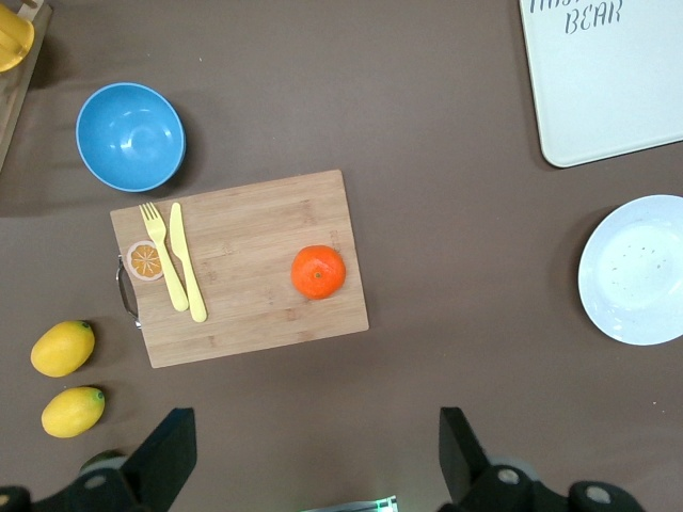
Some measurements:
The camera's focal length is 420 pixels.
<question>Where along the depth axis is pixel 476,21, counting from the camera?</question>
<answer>0.562m</answer>
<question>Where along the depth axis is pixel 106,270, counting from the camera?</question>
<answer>0.594m</answer>
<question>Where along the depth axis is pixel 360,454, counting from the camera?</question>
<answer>0.657m</answer>
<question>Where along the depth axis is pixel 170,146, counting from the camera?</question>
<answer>0.560m</answer>
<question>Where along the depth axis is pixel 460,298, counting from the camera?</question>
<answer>0.623m</answer>
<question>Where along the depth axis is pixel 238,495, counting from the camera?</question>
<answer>0.660m</answer>
